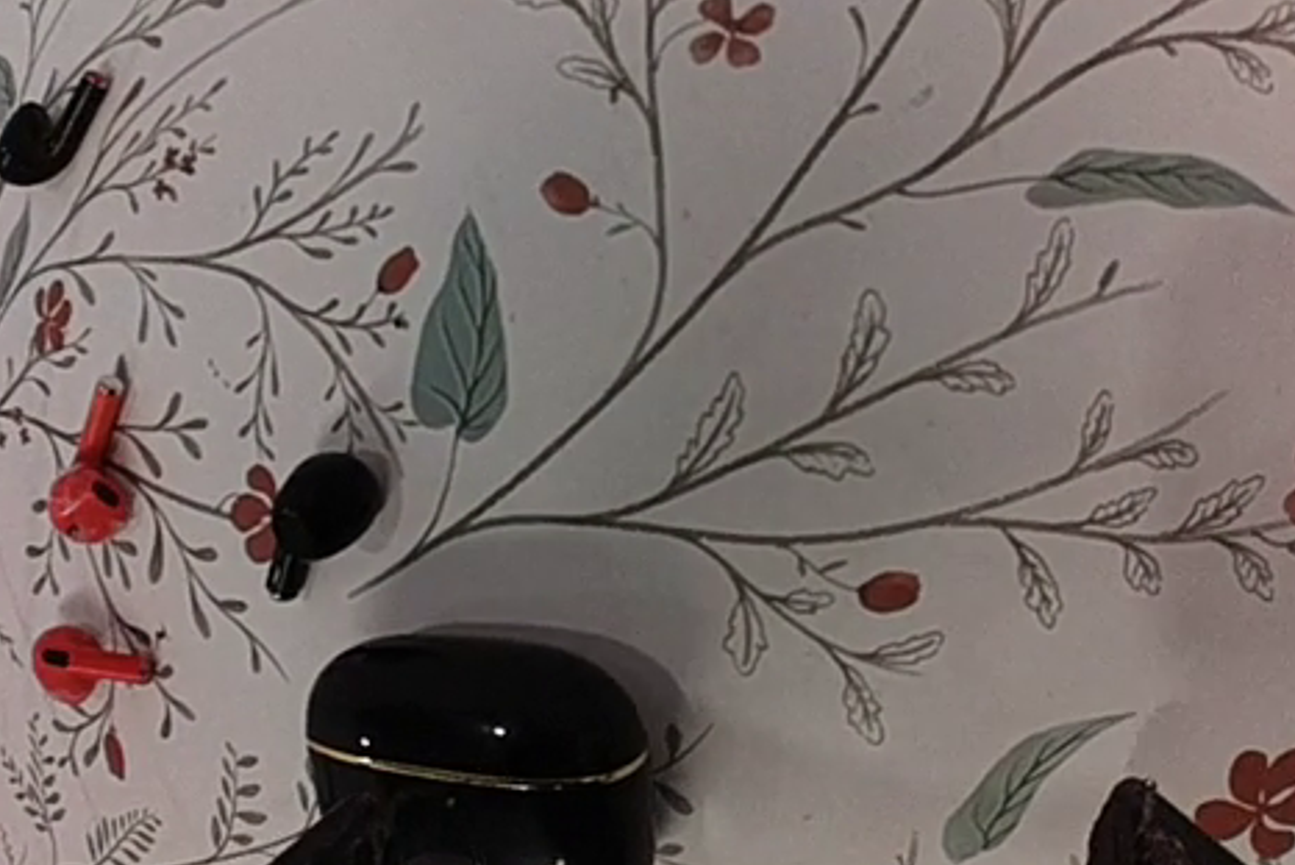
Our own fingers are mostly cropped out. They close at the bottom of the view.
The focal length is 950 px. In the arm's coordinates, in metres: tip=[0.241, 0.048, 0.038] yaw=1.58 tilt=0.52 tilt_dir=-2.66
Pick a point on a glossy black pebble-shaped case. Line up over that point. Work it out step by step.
Glossy black pebble-shaped case: at (507, 749)
Going straight down, the gripper lands at: (800, 740)
Error right in the picture ≈ -0.033 m
Error up in the picture ≈ 0.004 m
Picture right, in the arm's axes = (cos(yaw), sin(yaw)) = (cos(1.58), sin(1.58)) = (-0.009, 1.000)
Picture up, in the arm's axes = (-sin(yaw), cos(yaw)) = (-1.000, -0.009)
Move = error right * picture right + error up * picture up = -0.033 * (-0.009, 1.000) + 0.004 * (-1.000, -0.009) = (-0.004, -0.033) m
New position = tip + move = (0.241, 0.048) + (-0.004, -0.033) = (0.237, 0.015) m
Length of the move = sqrt((-0.004)^2 + (-0.033)^2) = 0.033 m
Already lined up (within 0.02 m)? 0.033 >= 0.02, so no
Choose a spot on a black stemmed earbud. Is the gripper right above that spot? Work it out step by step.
Black stemmed earbud: at (37, 146)
Going straight down, the gripper lands at: (800, 740)
Error right in the picture ≈ -0.152 m
Error up in the picture ≈ 0.101 m
Picture right, in the arm's axes = (cos(yaw), sin(yaw)) = (cos(1.58), sin(1.58)) = (-0.009, 1.000)
Picture up, in the arm's axes = (-sin(yaw), cos(yaw)) = (-1.000, -0.009)
Move = error right * picture right + error up * picture up = -0.152 * (-0.009, 1.000) + 0.101 * (-1.000, -0.009) = (-0.100, -0.153) m
New position = tip + move = (0.241, 0.048) + (-0.100, -0.153) = (0.141, -0.105) m
Length of the move = sqrt((-0.100)^2 + (-0.153)^2) = 0.183 m
Lined up (within 0.02 m)? 0.183 >= 0.02, so no
